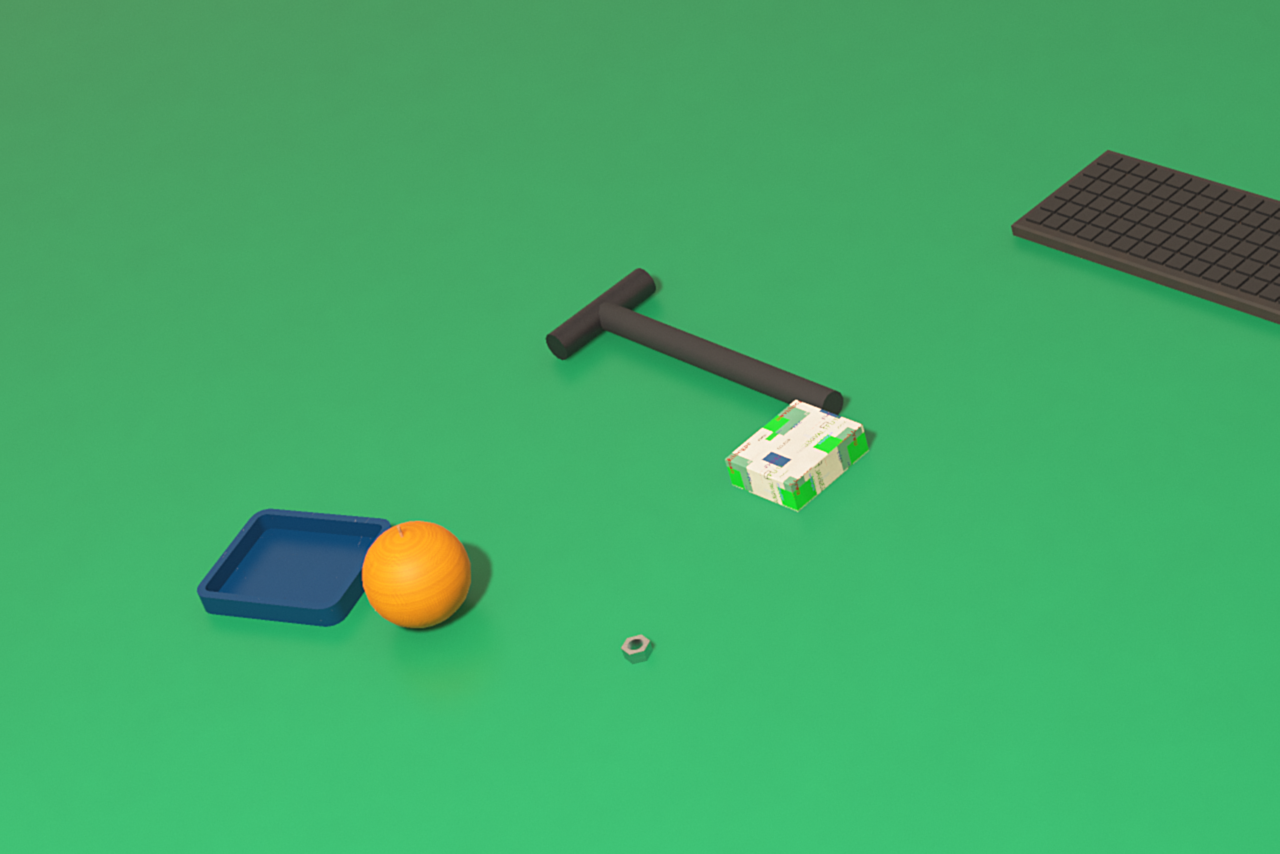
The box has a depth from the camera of 2.20 m.
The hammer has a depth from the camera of 2.37 m.
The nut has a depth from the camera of 2.08 m.
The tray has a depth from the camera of 2.29 m.
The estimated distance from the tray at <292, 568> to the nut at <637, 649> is 0.35 m.
